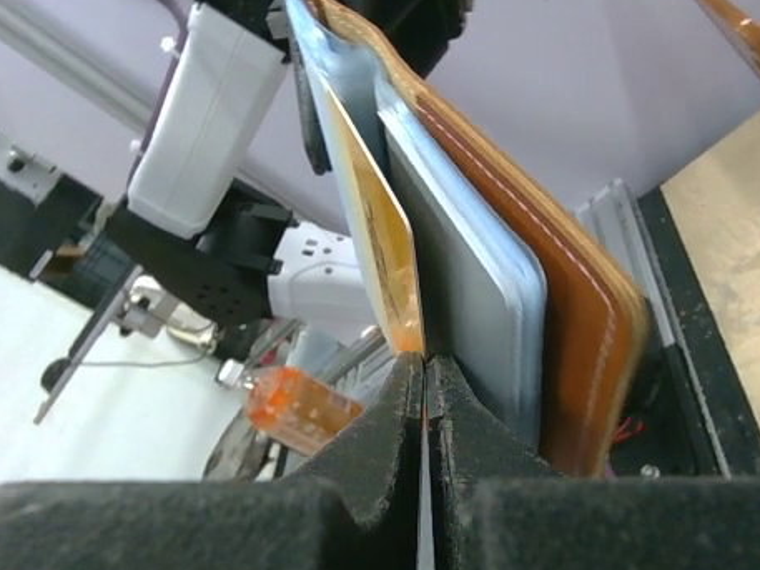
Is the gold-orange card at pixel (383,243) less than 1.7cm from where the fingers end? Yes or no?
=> no
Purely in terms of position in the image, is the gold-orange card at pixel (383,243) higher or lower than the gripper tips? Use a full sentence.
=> The gold-orange card at pixel (383,243) is higher in the image.
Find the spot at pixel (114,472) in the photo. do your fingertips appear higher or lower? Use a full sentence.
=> In the photo, the fingertips appear higher than the spot at pixel (114,472).
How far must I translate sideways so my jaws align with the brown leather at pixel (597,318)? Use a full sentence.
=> Relative to the jaws, the side-to-side position of the brown leather at pixel (597,318) is 27mm to the right.
